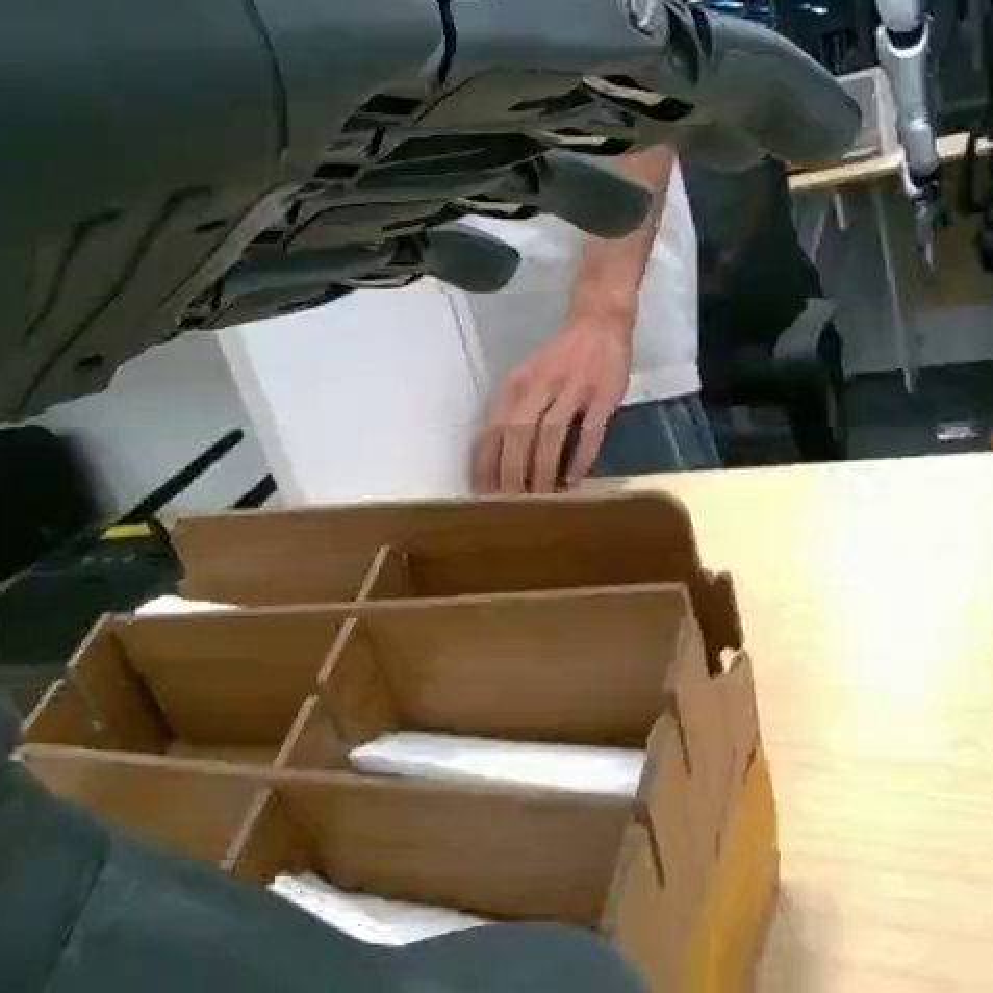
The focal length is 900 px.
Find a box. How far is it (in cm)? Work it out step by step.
Position in the image: (513, 619)
Edge pixels: (378, 894), (482, 501)
Span in pixels = √((482 − 378)² + (894 − 501)²) = 407 px
Actual span ≈ 10.7 cm
Depth = focal length × actual span / span in pixels = 900 × 10.7 / 407 = 23.7 cm
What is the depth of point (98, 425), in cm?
77.7
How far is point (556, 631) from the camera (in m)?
0.237
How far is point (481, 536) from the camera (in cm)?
26.2
